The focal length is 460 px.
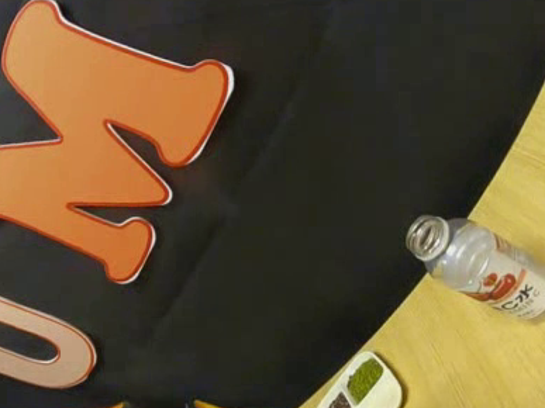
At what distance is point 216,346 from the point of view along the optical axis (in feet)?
2.305

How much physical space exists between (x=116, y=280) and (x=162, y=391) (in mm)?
292

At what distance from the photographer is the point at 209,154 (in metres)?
0.566

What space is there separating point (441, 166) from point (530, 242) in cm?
18.3

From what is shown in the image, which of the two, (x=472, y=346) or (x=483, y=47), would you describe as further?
(x=483, y=47)

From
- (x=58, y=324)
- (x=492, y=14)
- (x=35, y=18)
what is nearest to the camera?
(x=35, y=18)

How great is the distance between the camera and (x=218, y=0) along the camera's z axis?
490mm

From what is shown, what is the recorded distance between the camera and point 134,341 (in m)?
0.686

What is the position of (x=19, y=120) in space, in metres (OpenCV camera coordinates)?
(-0.329, -0.129, 0.517)

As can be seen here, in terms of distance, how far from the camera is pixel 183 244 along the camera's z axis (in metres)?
0.615

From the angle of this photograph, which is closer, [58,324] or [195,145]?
[195,145]

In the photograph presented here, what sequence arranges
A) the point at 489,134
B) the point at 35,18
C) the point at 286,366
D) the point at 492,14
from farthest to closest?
the point at 286,366, the point at 489,134, the point at 492,14, the point at 35,18

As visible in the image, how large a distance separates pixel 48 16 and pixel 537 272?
632 mm

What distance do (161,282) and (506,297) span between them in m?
0.469

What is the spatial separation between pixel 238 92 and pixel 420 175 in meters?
0.280

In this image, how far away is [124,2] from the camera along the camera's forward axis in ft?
1.559

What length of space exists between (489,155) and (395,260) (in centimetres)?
22.6

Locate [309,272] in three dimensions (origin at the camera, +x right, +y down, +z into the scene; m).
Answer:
(0.056, 0.112, 0.654)

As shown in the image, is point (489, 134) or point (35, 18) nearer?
point (35, 18)

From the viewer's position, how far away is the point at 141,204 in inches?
22.87

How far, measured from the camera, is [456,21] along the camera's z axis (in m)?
0.527

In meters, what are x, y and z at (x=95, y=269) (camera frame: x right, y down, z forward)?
(-0.258, 0.112, 0.620)

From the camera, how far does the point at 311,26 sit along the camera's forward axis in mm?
514
